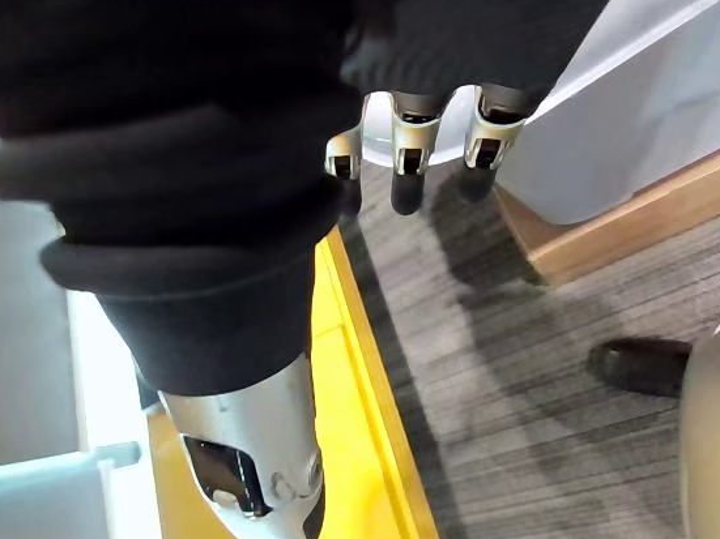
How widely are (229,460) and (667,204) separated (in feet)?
1.516

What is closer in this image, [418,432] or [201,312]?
[201,312]

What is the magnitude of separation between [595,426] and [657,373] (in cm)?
10.0

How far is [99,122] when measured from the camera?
40mm

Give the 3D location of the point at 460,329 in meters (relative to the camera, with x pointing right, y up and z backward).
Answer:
(0.159, -0.096, -0.633)

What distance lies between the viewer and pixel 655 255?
0.525 metres

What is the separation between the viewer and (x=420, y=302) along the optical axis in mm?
676

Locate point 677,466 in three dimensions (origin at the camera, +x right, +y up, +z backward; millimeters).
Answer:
(377, -235, -471)

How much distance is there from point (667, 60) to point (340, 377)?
403mm

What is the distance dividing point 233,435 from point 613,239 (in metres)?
0.482

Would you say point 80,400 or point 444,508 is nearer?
point 444,508

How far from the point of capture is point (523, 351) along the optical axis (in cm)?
58.0

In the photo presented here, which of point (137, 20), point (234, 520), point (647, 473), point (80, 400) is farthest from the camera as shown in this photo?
point (80, 400)

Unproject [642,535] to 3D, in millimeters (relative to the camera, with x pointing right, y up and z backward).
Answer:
(342, -323, -471)

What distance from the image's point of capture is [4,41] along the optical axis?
0.035 m

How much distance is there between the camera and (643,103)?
248 mm

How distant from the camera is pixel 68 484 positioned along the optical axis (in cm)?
83.8

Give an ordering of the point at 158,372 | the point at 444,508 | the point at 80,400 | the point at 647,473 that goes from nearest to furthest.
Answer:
1. the point at 158,372
2. the point at 647,473
3. the point at 444,508
4. the point at 80,400

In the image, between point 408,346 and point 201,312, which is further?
point 408,346

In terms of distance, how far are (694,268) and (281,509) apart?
1.971 ft

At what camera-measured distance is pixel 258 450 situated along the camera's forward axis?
69 mm

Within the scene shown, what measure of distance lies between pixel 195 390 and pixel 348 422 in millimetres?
440

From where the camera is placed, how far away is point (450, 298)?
651 mm
